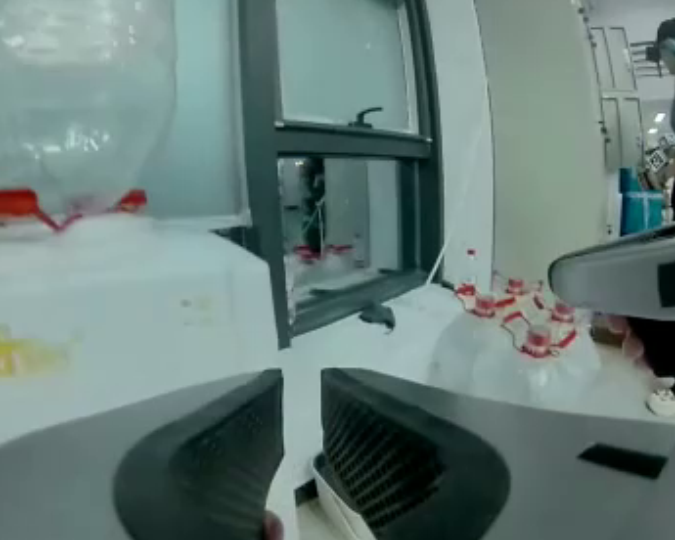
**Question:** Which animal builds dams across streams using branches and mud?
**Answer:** The beaver

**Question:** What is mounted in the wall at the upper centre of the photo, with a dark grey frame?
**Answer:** A window

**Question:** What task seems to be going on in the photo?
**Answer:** It isn't clear, as the gripper is open and holding nothing between its jaws.

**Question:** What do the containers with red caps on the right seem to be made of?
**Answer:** They seem to be made of clear plastic.

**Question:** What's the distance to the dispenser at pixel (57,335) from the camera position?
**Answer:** 11.0 centimetres

